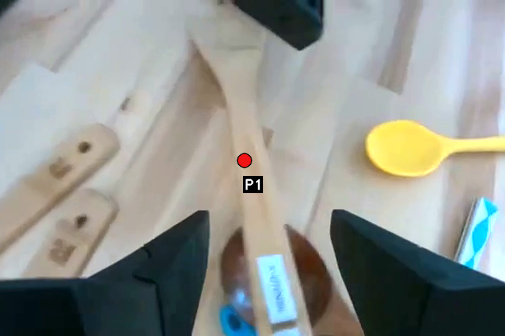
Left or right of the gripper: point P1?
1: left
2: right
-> 1
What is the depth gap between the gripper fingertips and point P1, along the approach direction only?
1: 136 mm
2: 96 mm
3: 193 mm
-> 2
